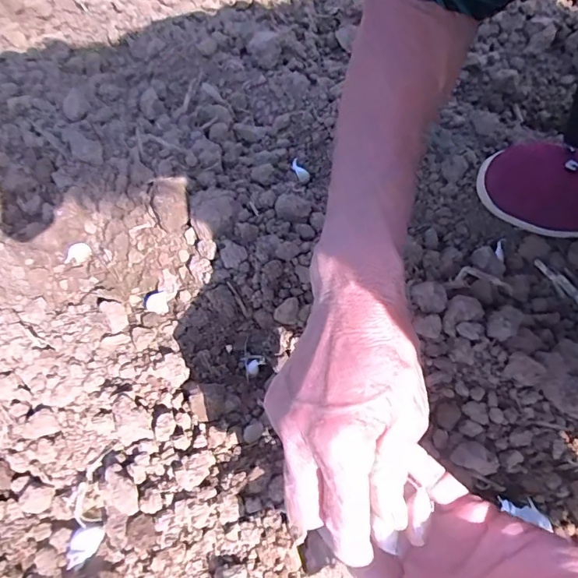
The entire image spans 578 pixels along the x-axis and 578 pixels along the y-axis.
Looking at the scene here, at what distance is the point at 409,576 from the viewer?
242mm

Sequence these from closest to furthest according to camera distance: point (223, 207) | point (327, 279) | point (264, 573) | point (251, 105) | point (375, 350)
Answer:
point (375, 350), point (327, 279), point (264, 573), point (223, 207), point (251, 105)

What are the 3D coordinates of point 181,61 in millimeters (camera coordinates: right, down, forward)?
(-124, -261, 554)

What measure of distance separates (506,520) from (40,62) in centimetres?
64.4

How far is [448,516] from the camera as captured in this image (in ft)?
0.84

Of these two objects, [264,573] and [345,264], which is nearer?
[345,264]

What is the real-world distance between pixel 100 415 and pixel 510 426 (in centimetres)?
30.0

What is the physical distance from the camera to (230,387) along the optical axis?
0.39 meters

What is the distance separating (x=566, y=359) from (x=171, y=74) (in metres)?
0.49

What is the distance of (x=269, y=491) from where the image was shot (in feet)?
1.06

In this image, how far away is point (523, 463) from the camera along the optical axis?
1.135ft

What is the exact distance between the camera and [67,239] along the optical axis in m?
0.47

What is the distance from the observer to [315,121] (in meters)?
0.50

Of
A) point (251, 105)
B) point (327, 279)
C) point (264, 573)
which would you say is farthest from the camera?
point (251, 105)

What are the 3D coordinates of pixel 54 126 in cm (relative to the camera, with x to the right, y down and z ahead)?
(-23.6, -16.3, 48.5)

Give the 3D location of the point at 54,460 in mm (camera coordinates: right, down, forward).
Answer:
(-178, 130, 364)

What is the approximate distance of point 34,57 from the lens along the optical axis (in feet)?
1.87

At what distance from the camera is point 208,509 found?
0.32 metres

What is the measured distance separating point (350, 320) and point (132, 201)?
0.974 feet

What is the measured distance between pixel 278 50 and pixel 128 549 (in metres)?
0.50

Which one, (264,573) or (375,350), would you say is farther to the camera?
(264,573)

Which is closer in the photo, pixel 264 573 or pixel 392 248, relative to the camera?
pixel 392 248

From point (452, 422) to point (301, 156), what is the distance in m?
0.30
